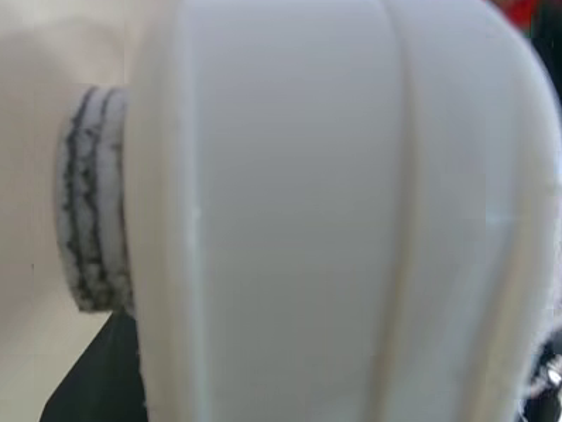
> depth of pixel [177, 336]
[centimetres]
I'd say 5.8cm.
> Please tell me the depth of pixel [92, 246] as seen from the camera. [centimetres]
About 6.1cm.
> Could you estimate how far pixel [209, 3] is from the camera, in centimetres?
Roughly 6.4cm from the viewpoint.
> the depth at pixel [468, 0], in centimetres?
Looks like 6.6cm.
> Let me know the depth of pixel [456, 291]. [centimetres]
It's roughly 6.0cm from the lens.
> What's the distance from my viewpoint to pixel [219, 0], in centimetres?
Looks like 6.4cm.
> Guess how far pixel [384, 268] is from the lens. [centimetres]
Estimated at 5.9cm.
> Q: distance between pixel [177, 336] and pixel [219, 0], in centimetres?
Best guess: 3.8cm.
